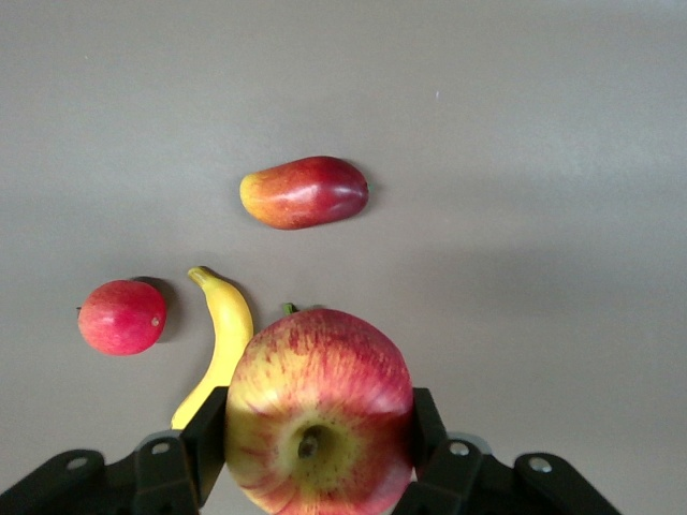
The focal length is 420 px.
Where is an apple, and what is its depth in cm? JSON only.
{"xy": [318, 374], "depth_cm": 13.0}
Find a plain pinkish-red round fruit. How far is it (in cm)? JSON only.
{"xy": [121, 315], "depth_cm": 39.5}
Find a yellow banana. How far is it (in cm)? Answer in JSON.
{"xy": [223, 332], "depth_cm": 42.6}
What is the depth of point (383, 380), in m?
0.135
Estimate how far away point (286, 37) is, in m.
0.399
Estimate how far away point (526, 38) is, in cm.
38.8
